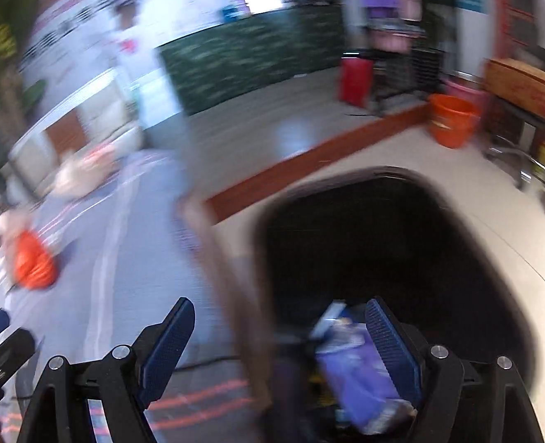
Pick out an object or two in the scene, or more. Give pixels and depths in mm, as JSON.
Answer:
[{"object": "purple wrapper", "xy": [357, 376], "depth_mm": 278}, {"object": "bin", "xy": [363, 235], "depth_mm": 308}]

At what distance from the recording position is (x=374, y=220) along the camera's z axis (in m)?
0.290

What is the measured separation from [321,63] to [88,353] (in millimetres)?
2712

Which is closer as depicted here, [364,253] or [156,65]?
[364,253]

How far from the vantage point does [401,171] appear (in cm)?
25.6

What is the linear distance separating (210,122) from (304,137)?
0.869 metres

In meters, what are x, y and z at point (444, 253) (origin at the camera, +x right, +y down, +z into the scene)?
(0.174, 0.030, 0.213)

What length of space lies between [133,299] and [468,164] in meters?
1.486

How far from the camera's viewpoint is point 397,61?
3.888 ft

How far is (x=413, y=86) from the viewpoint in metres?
1.315

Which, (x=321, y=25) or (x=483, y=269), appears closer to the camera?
(x=483, y=269)

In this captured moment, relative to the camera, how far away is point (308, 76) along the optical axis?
6.929 feet

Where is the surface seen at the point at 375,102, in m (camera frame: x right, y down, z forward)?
(0.569, -0.675, 1.232)

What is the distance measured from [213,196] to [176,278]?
0.955 meters

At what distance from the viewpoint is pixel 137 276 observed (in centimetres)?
17.8

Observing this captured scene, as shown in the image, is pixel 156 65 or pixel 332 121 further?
pixel 156 65

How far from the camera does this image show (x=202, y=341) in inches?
5.67

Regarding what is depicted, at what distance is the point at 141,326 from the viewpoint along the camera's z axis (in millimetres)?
143
